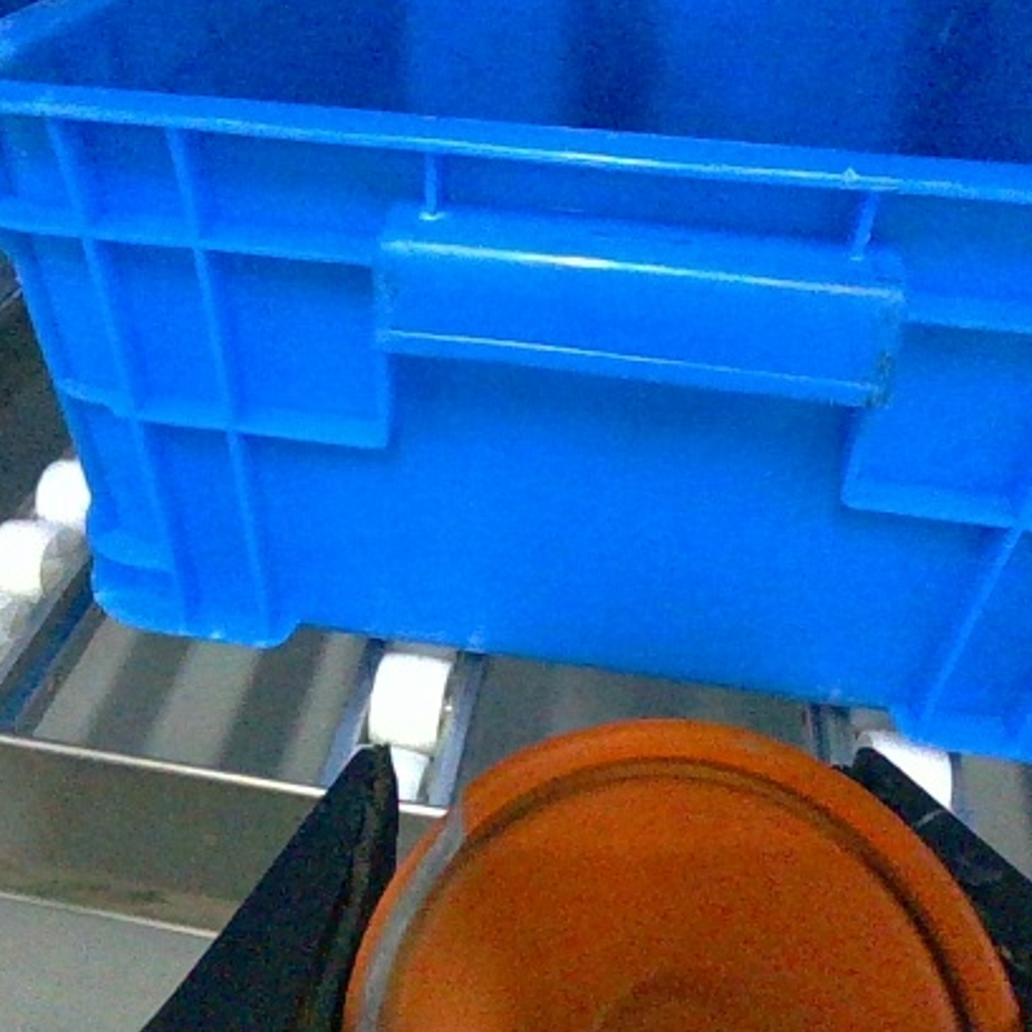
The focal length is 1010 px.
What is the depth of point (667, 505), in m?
0.244
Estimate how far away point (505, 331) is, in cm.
20.3
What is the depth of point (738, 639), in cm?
27.5
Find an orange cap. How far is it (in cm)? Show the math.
Position in the image: (662, 917)
Edge pixels: (374, 919), (977, 919)
Apparent size = 977 - 374 = 603 px
Real size ≈ 4.1 cm
Distance from the camera = focal length · real size / apparent size = 1010 · 4.1 / 603 = 6.9 cm
